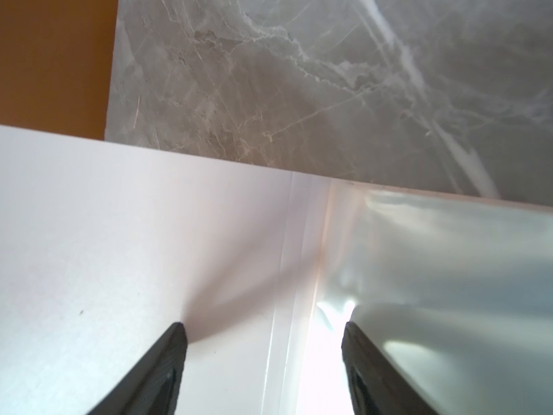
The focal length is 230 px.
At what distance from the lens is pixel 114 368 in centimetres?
8.7

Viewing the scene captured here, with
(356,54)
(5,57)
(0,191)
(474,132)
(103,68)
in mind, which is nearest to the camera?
(0,191)

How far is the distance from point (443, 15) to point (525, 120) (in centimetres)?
4.8

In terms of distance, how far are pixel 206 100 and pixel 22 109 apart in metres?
0.30

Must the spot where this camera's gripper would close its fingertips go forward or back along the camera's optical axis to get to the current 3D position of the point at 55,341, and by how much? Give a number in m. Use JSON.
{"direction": "back", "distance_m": 0.017}

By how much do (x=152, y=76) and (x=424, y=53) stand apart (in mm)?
254

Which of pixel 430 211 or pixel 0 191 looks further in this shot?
pixel 430 211

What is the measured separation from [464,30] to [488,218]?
0.215 ft

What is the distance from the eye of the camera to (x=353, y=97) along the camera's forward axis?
115 mm

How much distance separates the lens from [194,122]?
0.638ft

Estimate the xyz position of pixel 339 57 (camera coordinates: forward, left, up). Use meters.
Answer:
(0.119, -0.032, 0.071)

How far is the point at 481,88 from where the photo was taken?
88 mm

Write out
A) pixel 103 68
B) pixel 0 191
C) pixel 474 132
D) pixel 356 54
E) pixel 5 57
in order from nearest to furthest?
pixel 0 191 < pixel 474 132 < pixel 356 54 < pixel 5 57 < pixel 103 68

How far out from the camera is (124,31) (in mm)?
286

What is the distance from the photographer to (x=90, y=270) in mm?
80

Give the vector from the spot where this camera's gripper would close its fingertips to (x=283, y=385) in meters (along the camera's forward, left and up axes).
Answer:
(0.024, -0.009, -0.035)

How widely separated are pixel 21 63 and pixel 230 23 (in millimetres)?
316

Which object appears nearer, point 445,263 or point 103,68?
point 445,263

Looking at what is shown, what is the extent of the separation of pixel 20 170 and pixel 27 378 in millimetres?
68

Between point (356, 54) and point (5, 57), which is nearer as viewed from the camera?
point (356, 54)

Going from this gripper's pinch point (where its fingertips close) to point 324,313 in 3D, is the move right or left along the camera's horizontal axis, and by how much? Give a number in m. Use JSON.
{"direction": "right", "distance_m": 0.028}

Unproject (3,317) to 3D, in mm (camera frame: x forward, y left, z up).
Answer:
(73, 91, -34)

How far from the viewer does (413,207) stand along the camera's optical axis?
0.10 meters

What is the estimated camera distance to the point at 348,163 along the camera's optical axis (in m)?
0.12

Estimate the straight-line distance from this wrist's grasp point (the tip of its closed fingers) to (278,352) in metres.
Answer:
0.03

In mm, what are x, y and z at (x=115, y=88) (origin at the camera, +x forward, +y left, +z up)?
(306, 224, 154)

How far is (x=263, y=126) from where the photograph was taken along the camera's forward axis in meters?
0.15
